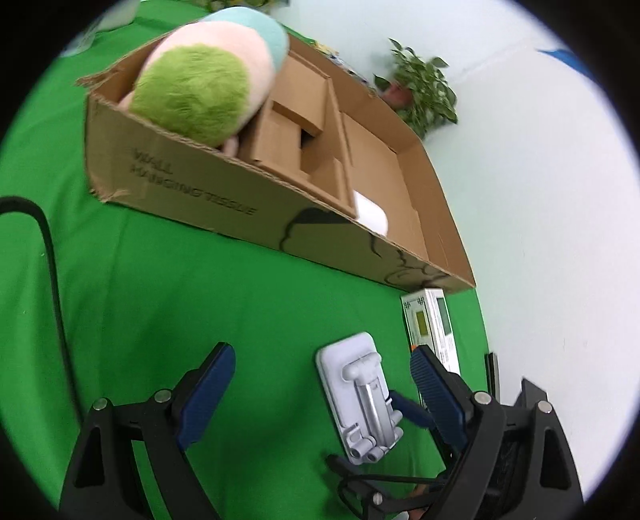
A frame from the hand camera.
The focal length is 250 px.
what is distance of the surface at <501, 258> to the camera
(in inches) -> around 24.3 inches
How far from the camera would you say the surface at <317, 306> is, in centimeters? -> around 20.2 centimeters
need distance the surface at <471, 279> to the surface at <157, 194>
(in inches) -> around 15.7 inches
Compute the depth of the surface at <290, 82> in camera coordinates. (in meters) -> around 0.206 meters
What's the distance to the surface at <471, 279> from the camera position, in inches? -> around 13.1 inches
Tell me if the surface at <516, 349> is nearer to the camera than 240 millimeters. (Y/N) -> N
